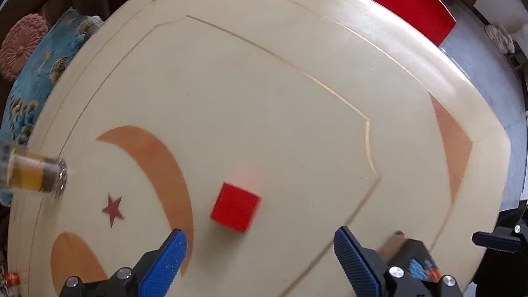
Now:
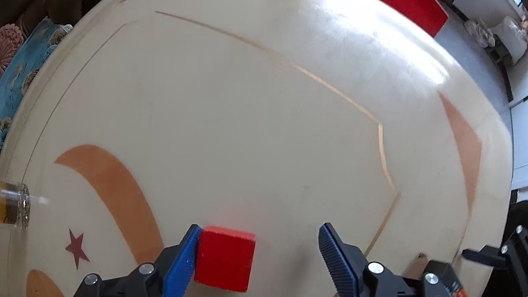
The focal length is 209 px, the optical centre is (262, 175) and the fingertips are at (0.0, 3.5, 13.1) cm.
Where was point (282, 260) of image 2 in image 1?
[280, 219]
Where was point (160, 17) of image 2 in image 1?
[190, 21]
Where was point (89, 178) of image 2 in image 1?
[131, 152]
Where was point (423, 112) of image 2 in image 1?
[411, 113]
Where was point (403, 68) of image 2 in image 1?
[396, 73]
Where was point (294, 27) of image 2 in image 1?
[300, 34]
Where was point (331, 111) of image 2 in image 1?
[327, 108]
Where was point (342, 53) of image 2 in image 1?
[340, 59]
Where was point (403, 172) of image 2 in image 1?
[385, 161]
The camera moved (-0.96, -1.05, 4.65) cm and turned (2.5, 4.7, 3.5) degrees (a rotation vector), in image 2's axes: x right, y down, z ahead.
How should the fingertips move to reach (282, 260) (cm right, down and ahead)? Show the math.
Same point in image 1: (280, 219)
Lens distortion: too large to triangulate
Estimated depth ≈ 12.6 cm
Right of the camera ≈ 1.3 cm
Down from the camera ≈ 5.4 cm
From the fingertips = (right, down, depth) − fingertips = (1.3, 5.4, 12.6) − (0.0, 3.5, 13.1) = (1.3, 1.9, -0.5) cm
Would closing now pinch that exact spot? maybe
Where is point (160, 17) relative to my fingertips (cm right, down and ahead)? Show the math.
Same point in image 1: (190, 21)
Lens distortion: too large to triangulate
Estimated depth ≈ 17.1 cm
Right of the camera ≈ -12.1 cm
Down from the camera ≈ -18.6 cm
From the fingertips = (right, down, depth) − fingertips = (-12.1, -18.6, 17.1) − (0.0, 3.5, 13.1) = (-12.1, -22.1, 4.0) cm
Would closing now pinch that exact spot? no
